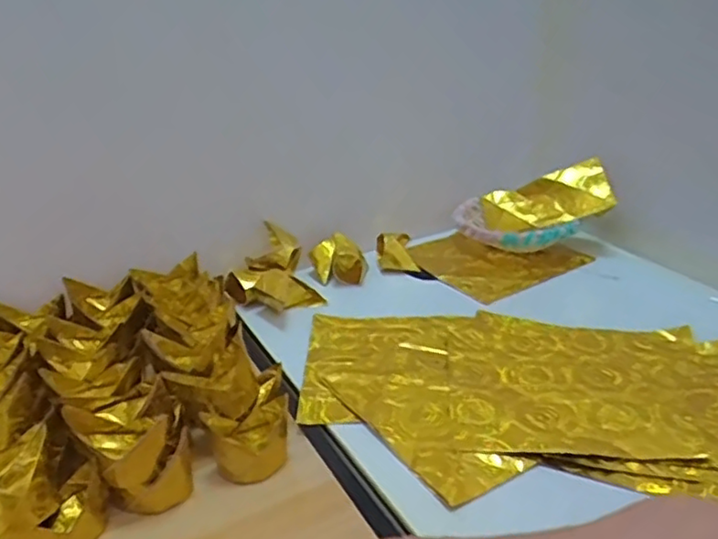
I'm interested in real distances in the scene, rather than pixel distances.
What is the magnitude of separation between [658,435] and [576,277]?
0.773ft

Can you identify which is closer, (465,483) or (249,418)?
(465,483)

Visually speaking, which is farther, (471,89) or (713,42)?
(471,89)

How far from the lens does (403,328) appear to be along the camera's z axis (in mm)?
536

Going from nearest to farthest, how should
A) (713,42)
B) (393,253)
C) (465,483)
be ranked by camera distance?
(713,42)
(465,483)
(393,253)

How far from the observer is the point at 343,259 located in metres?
0.619

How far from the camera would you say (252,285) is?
574mm

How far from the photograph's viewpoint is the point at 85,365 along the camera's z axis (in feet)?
1.475

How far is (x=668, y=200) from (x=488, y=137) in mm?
163

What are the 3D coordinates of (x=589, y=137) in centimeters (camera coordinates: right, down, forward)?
(18.6, -10.6, 52.1)

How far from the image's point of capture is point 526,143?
1.907 ft

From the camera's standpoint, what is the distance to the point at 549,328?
52.2 cm

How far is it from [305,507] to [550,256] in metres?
0.384

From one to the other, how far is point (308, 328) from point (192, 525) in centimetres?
19.7

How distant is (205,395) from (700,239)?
0.454 metres

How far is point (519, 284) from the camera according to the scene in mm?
603

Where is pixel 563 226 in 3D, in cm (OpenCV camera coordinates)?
(19.6, -4.1, 62.0)

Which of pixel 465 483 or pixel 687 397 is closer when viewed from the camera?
pixel 465 483

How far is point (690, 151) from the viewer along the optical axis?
452mm

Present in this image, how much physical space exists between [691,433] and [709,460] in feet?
0.065

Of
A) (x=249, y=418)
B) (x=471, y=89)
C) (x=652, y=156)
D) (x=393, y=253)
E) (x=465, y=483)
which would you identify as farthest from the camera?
(x=393, y=253)

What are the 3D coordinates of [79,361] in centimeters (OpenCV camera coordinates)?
(-19.9, 6.6, 45.1)

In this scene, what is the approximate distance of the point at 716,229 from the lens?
53.5 cm
